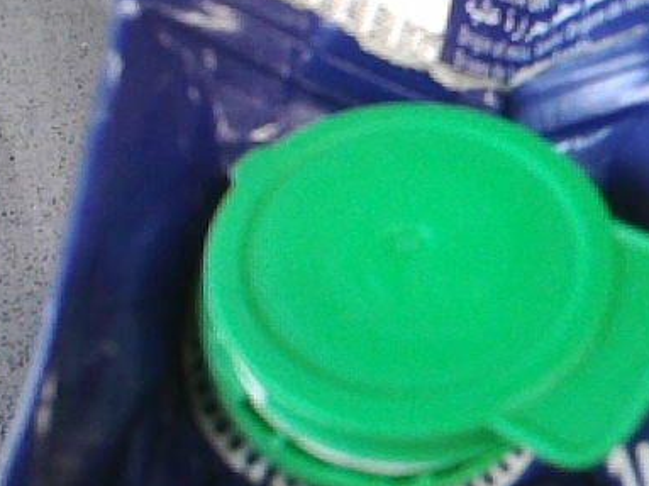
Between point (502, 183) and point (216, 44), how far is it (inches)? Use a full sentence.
Point (216, 44) and point (502, 183) are 1.2 inches apart.
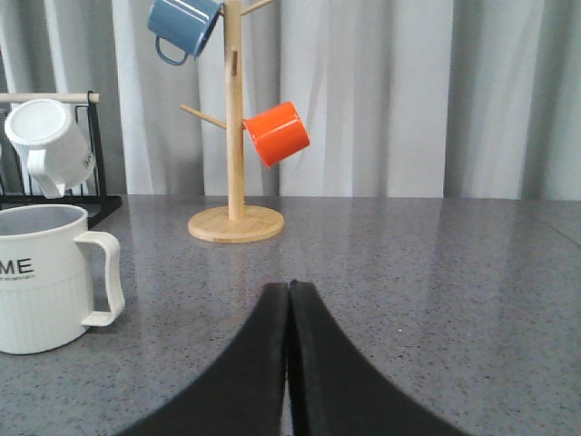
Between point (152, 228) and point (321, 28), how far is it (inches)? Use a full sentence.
Point (321, 28) and point (152, 228) are 15.0 inches apart.
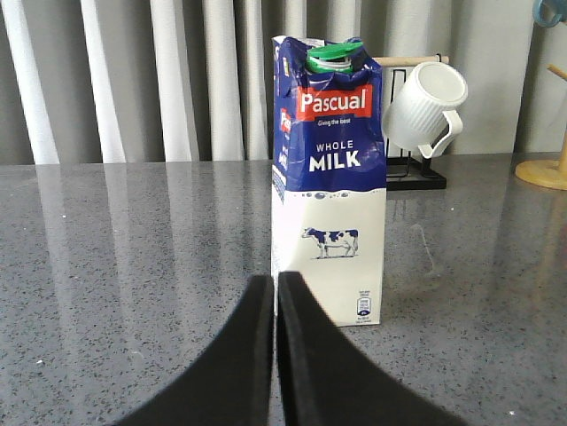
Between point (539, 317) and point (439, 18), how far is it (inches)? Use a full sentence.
Point (439, 18) and point (539, 317) are 20.7 inches apart.
